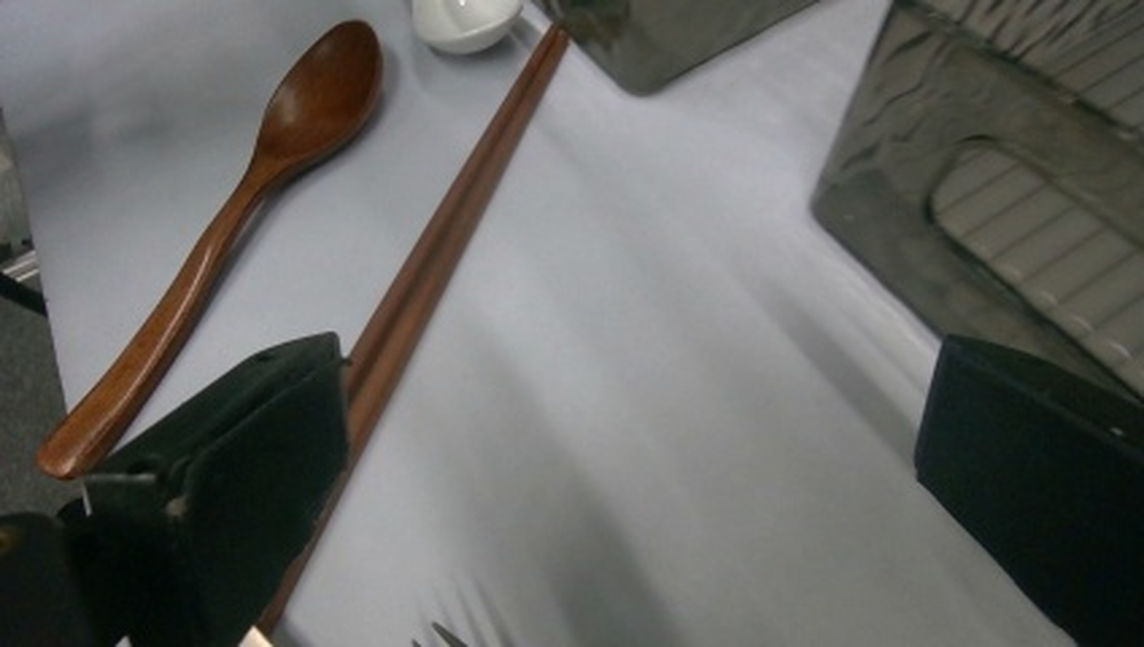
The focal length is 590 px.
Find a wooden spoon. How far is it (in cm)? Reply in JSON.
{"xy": [268, 149], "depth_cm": 21.0}
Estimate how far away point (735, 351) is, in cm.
17.1
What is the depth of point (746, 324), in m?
0.175
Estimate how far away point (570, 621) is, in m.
0.143
